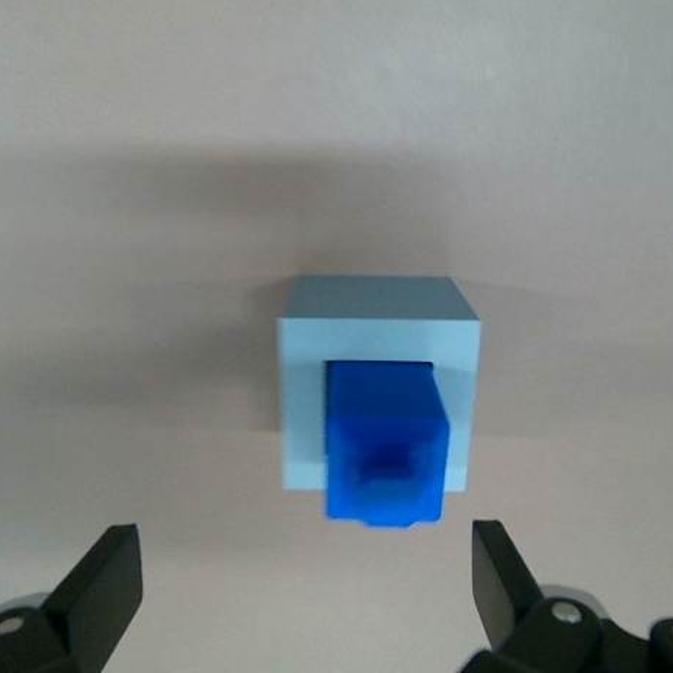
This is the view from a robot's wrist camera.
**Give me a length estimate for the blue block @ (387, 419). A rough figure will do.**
0.07 metres

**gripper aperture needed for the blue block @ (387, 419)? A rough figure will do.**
0.04 metres

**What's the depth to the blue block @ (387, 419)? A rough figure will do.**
0.21 metres

